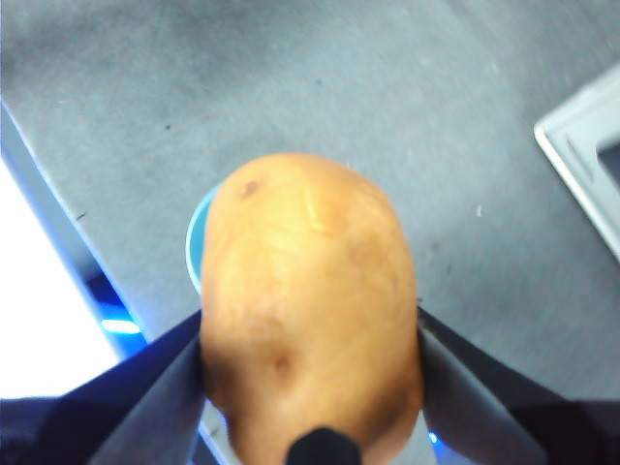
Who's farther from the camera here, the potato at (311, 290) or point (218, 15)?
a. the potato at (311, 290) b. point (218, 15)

b. point (218, 15)

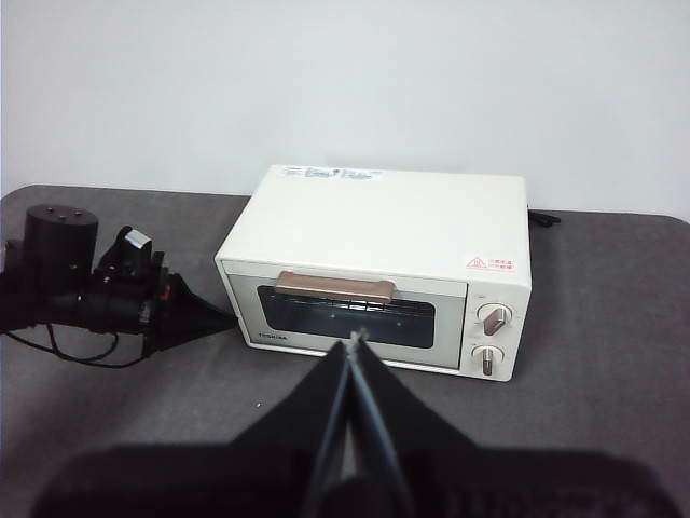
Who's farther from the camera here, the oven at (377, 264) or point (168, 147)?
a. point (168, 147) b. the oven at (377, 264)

a. point (168, 147)

